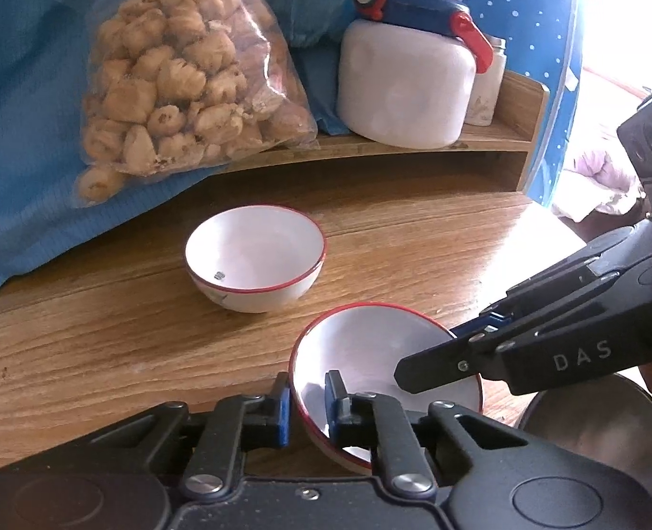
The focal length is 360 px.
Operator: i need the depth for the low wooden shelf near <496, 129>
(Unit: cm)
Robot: ~35.8 cm.
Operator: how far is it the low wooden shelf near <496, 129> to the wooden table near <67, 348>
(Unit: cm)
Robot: ~45.7 cm.
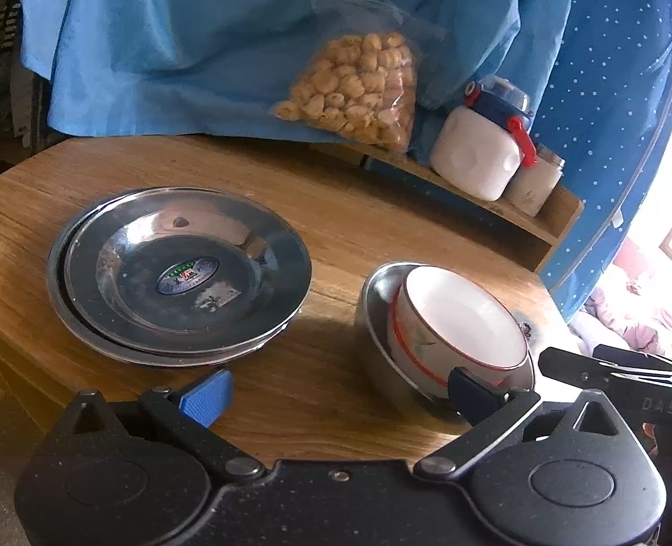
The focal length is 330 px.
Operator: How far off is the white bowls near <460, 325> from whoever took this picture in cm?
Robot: ~17.2 cm.
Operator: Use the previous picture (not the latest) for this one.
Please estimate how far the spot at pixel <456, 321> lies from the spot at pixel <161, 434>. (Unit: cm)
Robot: ~20.2 cm.
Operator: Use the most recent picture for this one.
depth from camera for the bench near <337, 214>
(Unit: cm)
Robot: ~37.0 cm.
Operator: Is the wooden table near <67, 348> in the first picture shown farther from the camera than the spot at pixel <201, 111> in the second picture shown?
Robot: No.
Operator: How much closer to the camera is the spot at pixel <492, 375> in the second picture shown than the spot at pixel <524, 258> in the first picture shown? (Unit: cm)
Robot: 14.2 cm.
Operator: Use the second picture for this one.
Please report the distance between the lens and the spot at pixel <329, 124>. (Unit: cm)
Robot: ~35.8 cm.
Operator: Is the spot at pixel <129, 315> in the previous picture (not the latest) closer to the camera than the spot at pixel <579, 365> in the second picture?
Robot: No.
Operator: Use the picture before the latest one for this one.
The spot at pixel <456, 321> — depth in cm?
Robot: ~22.8 cm.
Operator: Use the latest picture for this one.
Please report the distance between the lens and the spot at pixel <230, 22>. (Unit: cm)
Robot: ~33.9 cm.
